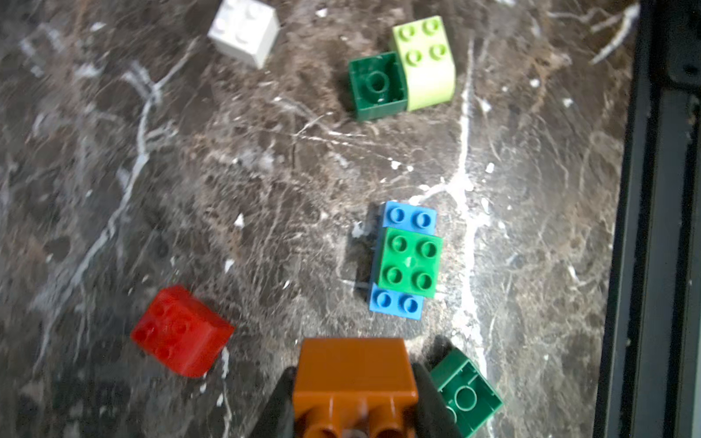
Need to know if point column 287, row 37 is further from the camera than point column 400, row 274. (yes/no)
Answer: Yes.
Depth reading at point column 591, row 91?
Answer: The depth is 212 mm.
the depth at point column 188, row 288?
Answer: The camera is 196 mm from point column 188, row 288.
ok so point column 214, row 337 and point column 500, row 62, which one is further away from the camera in this shot
Answer: Point column 500, row 62 is the farther one.
Estimate how far point column 188, row 288 lies from point column 591, row 91 in the physical scene.
Answer: Close to 309 mm.
What is the depth value of point column 195, row 113?
Answer: The camera is 202 mm from point column 195, row 113.
